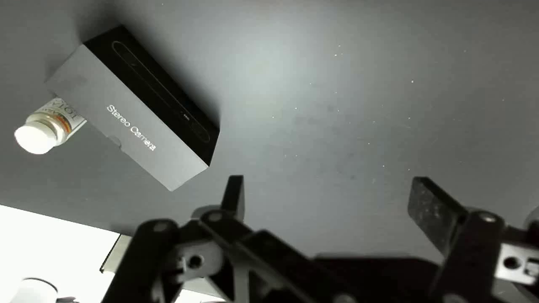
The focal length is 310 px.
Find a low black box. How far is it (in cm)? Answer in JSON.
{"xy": [134, 113], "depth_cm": 37.3}
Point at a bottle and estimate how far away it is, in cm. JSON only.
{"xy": [55, 118], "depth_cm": 40.3}
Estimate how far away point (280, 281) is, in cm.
7.8
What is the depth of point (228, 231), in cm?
10.6
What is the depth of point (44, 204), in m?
0.597
